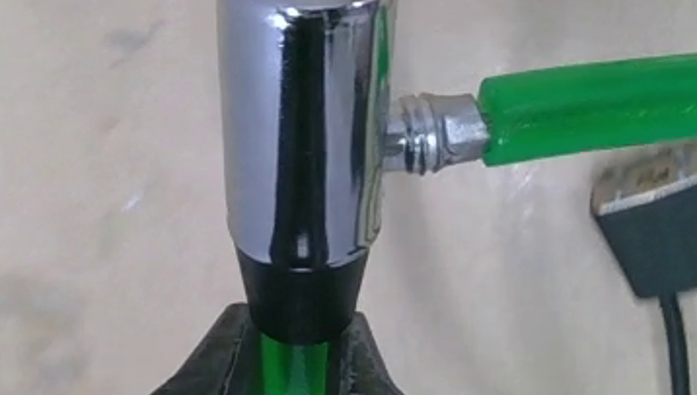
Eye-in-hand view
Q: How far does the spot at column 501, row 131 lie from the point of view of this shot? Answer in millimetres. Return JSON.
A: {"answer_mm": 113}
Q: What depth does the camera see the spot at column 653, row 238 at? Answer in millimetres. Return JSON.
A: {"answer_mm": 211}
Q: How far from the camera would you say the spot at column 557, row 106 is? Answer in millimetres. Return JSON.
A: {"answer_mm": 113}
Q: Answer this for the image: the spot at column 308, row 0 closer to the camera than the spot at column 0, row 35? Return JSON.
A: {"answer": true}
Q: From where this photo was taken, how far away is the spot at column 110, row 236? Answer in millimetres. Return JSON.
A: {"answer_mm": 272}
Q: is the spot at column 294, row 162 further away than 200 millimetres from cam
Return JSON.
A: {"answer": false}
